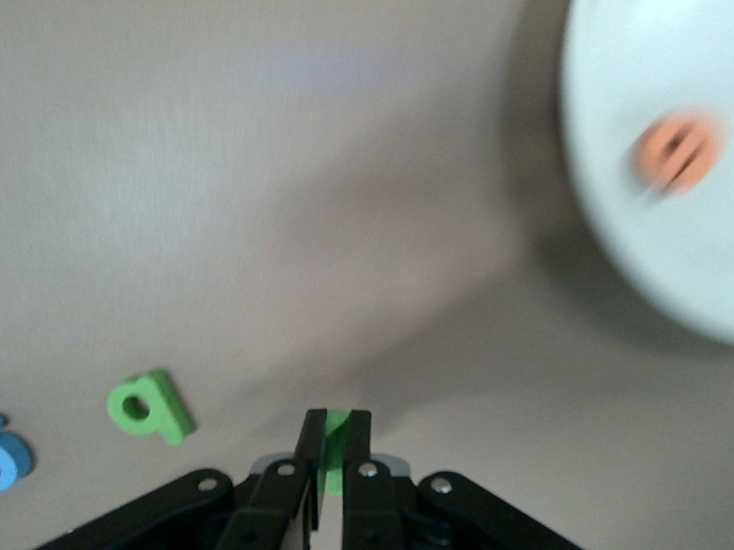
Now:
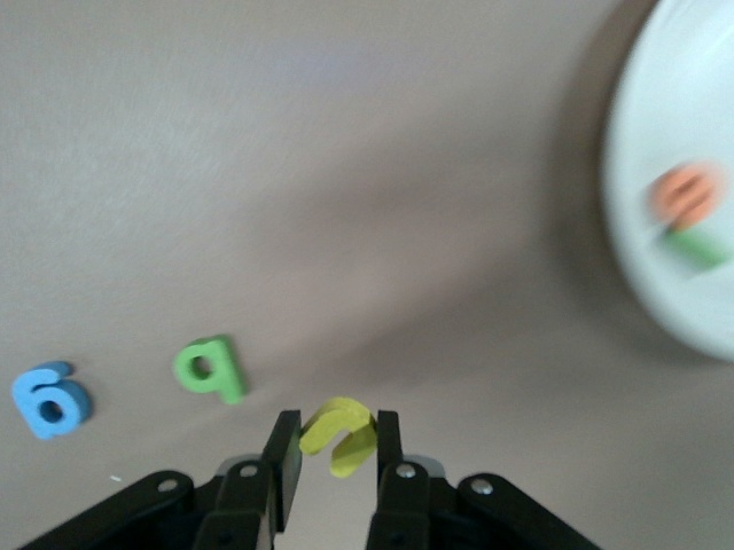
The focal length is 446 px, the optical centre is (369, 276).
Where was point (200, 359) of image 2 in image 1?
[135, 398]
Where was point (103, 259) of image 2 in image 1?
[20, 298]
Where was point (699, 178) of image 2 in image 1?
[689, 128]
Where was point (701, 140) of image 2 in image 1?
[687, 83]
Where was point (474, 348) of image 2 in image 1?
[444, 359]
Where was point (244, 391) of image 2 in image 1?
[189, 429]
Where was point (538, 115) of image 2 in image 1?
[481, 79]
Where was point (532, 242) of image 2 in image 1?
[496, 229]
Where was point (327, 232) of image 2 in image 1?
[255, 243]
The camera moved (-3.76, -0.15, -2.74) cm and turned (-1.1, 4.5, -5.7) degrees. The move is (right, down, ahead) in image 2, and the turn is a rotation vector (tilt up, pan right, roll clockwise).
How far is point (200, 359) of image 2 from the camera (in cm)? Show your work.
Match in image 1: (135, 398)
Lens distortion: small
Corrected for the turn = (135, 398) rotated by (1.1, -4.5, 5.7) degrees = (78, 368)
Shift in x = 78 − 200 = -122 px
Pixels from centre = 78 − 369 = -291 px
Depth = (focal length × move right − pixels from centre × move ahead) / shift = (446 × (-3.76) − (-291) × (-2.74)) / (-122) = (-1676.96 − 797.34) / (-122) = -2474.3 / (-122) = 20.3 cm
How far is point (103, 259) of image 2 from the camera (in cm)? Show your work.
Match in image 1: (20, 298)
Lens distortion: small
Corrected for the turn = (20, 298) rotated by (1.1, -4.5, 5.7) degrees = (-40, 252)
Shift in x = -40 − 103 = -143 px
Pixels from centre = -40 − 369 = -409 px
Depth = (focal length × move right − pixels from centre × move ahead) / shift = (446 × (-3.76) − (-409) × (-2.74)) / (-143) = (-1676.96 − 1120.66) / (-143) = -2797.62 / (-143) = 19.6 cm
